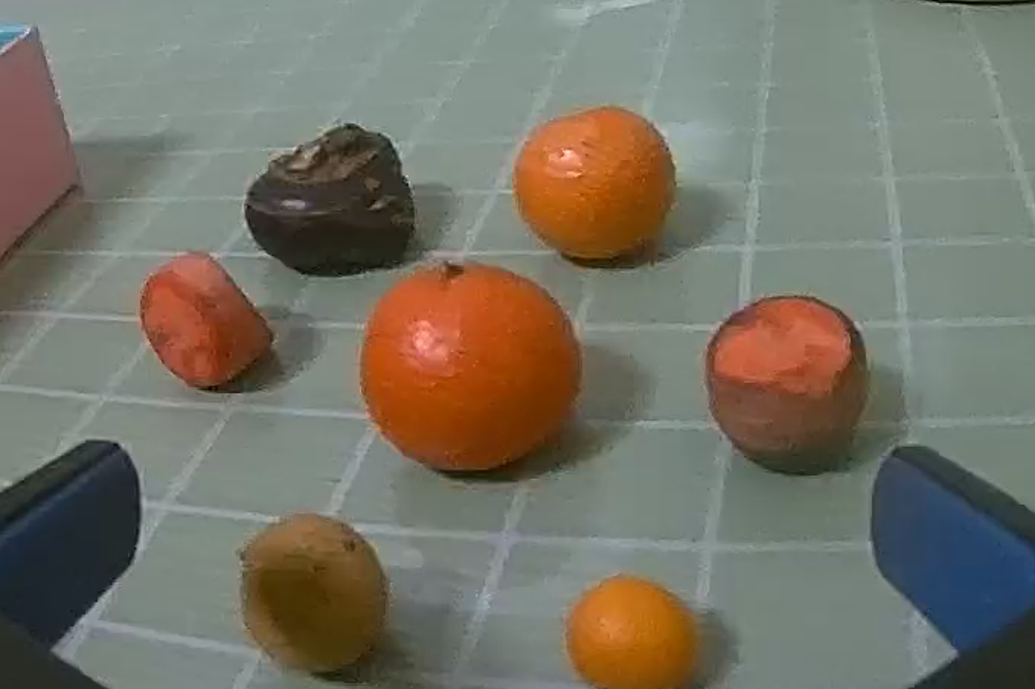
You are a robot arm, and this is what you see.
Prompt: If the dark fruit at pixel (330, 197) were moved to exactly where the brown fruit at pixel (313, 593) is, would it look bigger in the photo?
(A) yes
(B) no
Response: (A) yes

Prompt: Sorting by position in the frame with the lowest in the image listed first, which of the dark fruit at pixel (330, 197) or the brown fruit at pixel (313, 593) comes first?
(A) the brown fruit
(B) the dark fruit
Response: (A) the brown fruit

